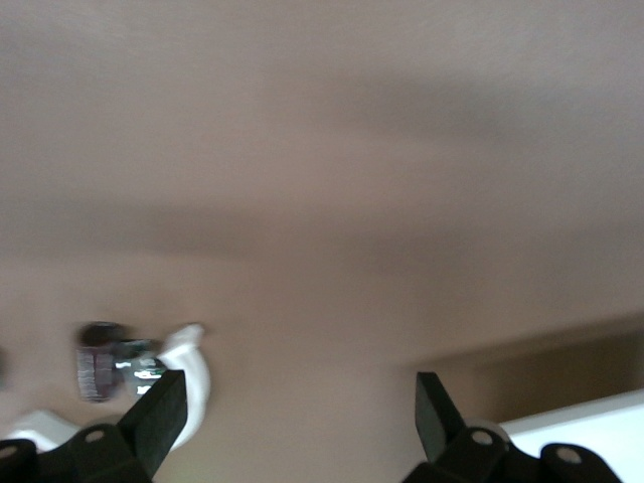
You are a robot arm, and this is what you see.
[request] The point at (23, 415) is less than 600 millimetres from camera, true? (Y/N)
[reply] Y.
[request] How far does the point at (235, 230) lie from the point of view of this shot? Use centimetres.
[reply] The estimated depth of the point at (235, 230) from the camera is 28.5 centimetres.
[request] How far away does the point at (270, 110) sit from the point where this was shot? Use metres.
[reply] Looking through the camera, the point at (270, 110) is about 0.250 metres away.
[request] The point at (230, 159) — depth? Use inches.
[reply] Seen from the camera, the point at (230, 159) lies at a depth of 10.3 inches.
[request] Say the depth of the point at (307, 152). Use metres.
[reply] The z-distance from the camera to the point at (307, 152) is 0.264 metres.
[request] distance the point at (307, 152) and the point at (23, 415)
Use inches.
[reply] Straight-line distance, the point at (307, 152) to the point at (23, 415): 13.6 inches.
